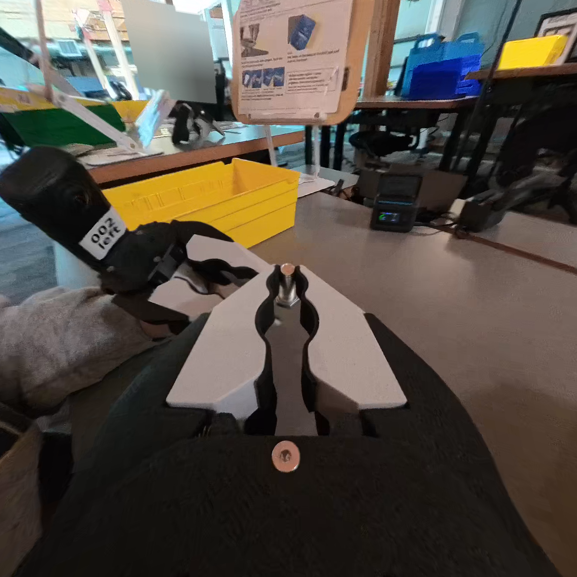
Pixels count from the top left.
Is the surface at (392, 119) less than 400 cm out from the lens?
yes

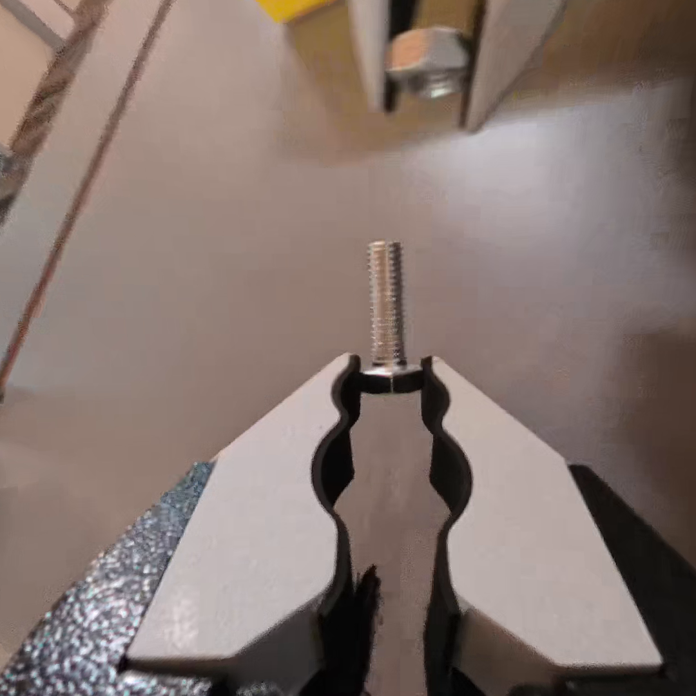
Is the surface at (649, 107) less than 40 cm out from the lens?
yes

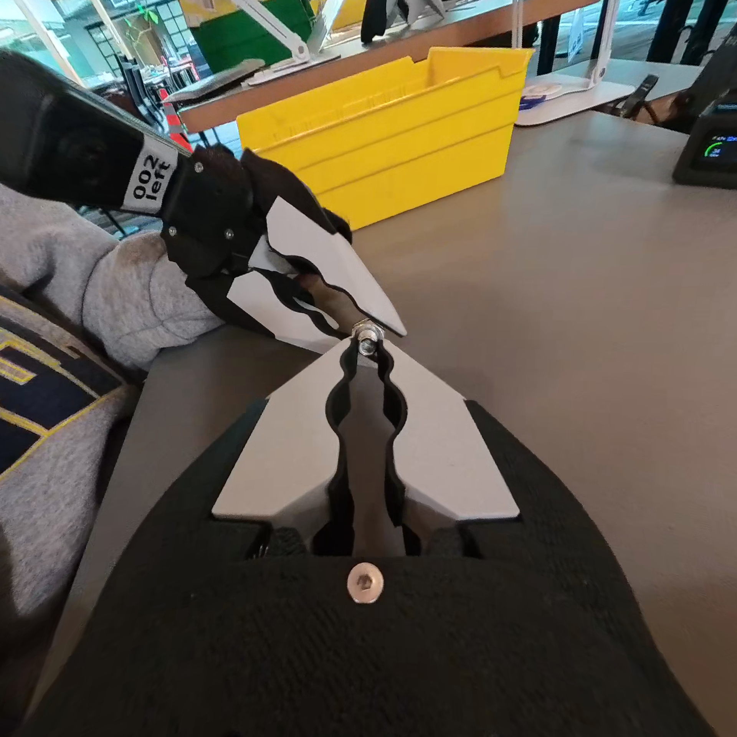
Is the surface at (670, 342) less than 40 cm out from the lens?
yes

